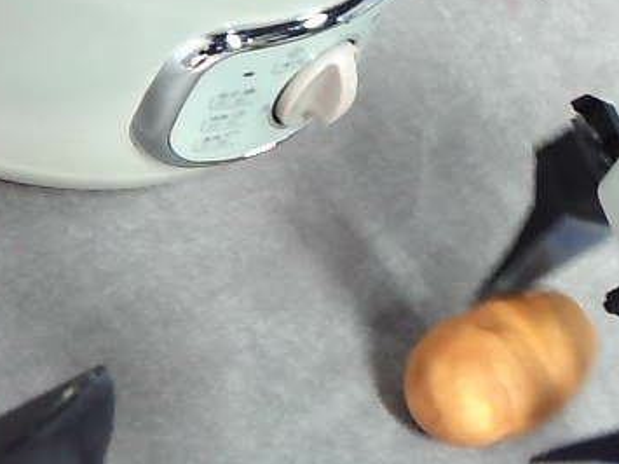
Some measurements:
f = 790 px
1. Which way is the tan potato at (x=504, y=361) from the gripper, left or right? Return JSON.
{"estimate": "right"}
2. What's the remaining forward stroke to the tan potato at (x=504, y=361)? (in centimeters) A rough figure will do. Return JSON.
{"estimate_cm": 17}
